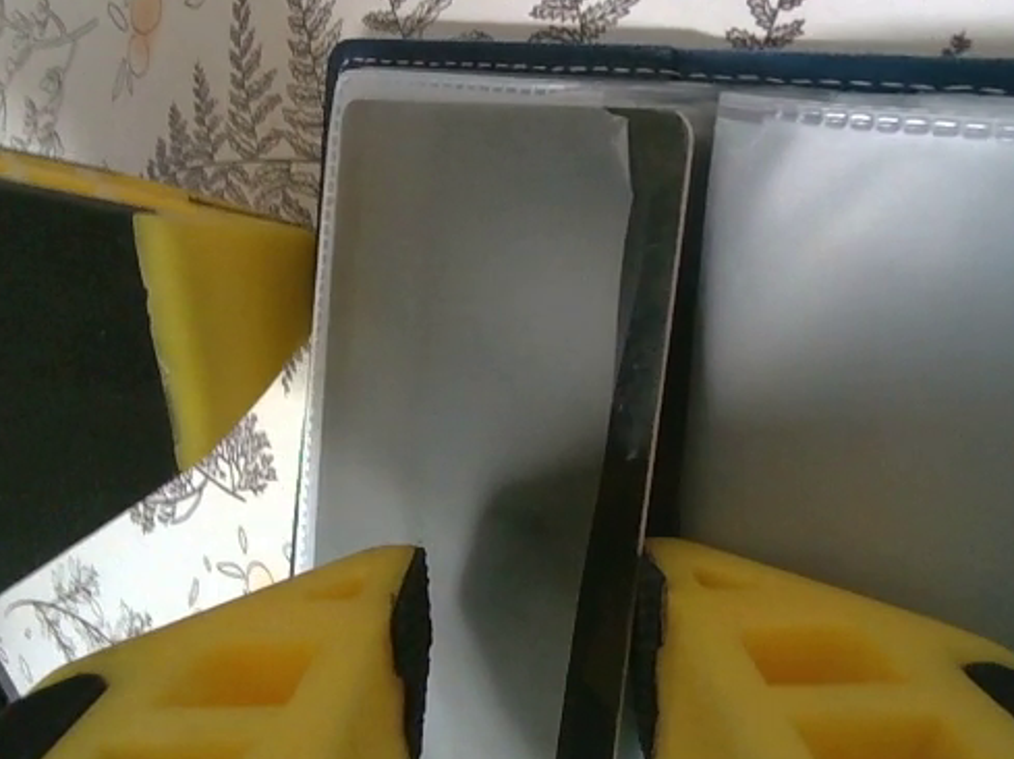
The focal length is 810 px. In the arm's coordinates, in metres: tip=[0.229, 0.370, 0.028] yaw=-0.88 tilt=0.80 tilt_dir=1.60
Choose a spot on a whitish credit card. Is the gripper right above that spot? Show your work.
Whitish credit card: pixel (475, 376)
Where the gripper would land: (537, 576)
Error right in the picture ≈ -0.009 m
Error up in the picture ≈ 0.023 m
Picture right, in the arm's axes = (cos(yaw), sin(yaw)) = (cos(-0.88), sin(-0.88)) = (0.637, -0.771)
Picture up, in the arm's axes = (-sin(yaw), cos(yaw)) = (0.771, 0.637)
Move = error right · picture right + error up · picture up = -0.009 · (0.637, -0.771) + 0.023 · (0.771, 0.637) = (0.012, 0.022) m
Goal = tip + move = (0.229, 0.370) + (0.012, 0.022) = (0.241, 0.392) m
Distance to move = √(0.012² + 0.022²) = 0.025 m
Lined up (within 0.02 m)? 0.025 ≥ 0.02, so no
